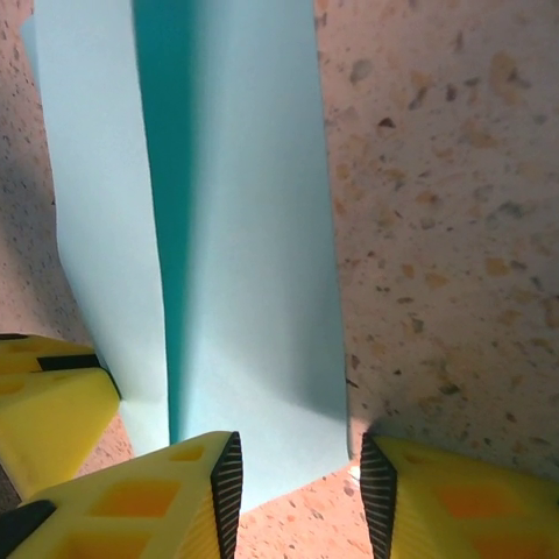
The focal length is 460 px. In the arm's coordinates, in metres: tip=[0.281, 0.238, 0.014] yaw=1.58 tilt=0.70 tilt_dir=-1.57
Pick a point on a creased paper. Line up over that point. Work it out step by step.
Creased paper: pixel (261, 292)
Going straight down, the gripper lands at: (327, 431)
Offset right in the picture ≈ -0.018 m
Offset up in the picture ≈ 0.028 m
Picture right, in the arm's axes = (cos(yaw), sin(yaw)) = (cos(1.58), sin(1.58)) = (-0.009, 1.000)
Picture up, in the arm's axes = (-sin(yaw), cos(yaw)) = (-1.000, -0.009)
Move = offset right × picture right + offset up × picture up = -0.018 × (-0.009, 1.000) + 0.028 × (-1.000, -0.009) = (-0.028, -0.018) m
Target = tip + move = (0.281, 0.238) + (-0.028, -0.018) = (0.253, 0.220) m
Distance to move = √((-0.028)² + (-0.018)²) = 0.033 m
Lined up before moving (within 0.02 m)? 0.033 ≥ 0.02, so no
